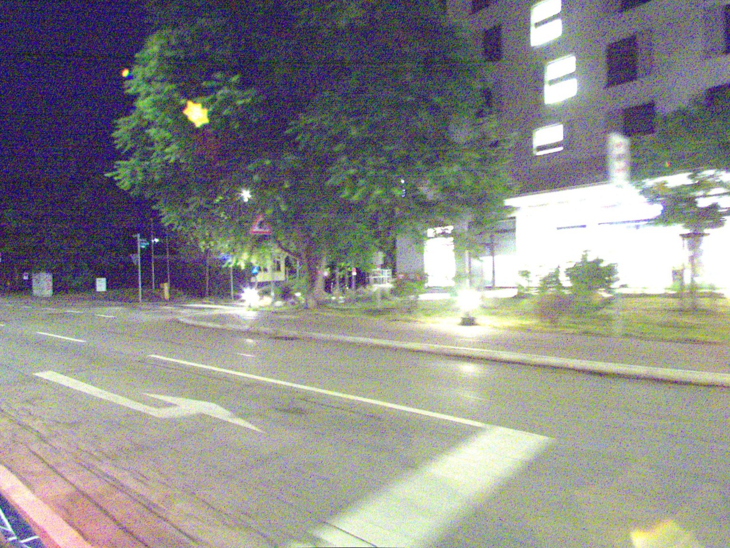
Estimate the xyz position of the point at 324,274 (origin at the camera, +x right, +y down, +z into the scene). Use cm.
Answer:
(-136, 3, 1521)

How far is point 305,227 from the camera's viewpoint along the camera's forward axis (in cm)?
1245

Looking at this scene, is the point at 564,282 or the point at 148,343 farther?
the point at 564,282

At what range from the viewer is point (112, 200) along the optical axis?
3177 centimetres

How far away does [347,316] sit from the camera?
1326 centimetres

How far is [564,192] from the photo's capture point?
60.0 ft

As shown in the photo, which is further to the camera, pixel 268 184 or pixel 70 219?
pixel 70 219

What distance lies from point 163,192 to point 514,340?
10.5m

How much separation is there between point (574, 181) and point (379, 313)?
942cm

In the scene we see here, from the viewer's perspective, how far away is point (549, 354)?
743 cm

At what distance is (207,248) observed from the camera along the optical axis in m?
33.0

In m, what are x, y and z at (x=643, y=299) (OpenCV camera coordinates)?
(8.62, 0.76, 14.33)

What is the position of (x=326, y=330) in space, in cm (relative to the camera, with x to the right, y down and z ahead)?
(-90, 129, 1059)

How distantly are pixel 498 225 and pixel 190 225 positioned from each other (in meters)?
9.61

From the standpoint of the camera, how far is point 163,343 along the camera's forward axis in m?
9.69

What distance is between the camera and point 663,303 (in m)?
13.7

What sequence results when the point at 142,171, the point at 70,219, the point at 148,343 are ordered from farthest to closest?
the point at 70,219, the point at 142,171, the point at 148,343

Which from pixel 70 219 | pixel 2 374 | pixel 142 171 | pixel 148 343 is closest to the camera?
pixel 2 374

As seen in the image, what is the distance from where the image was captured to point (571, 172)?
20.4 m

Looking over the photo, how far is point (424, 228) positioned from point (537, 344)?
5.65 m

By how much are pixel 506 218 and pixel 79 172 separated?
103ft

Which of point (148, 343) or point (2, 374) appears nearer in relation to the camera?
point (2, 374)

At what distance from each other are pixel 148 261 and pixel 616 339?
45.8 metres
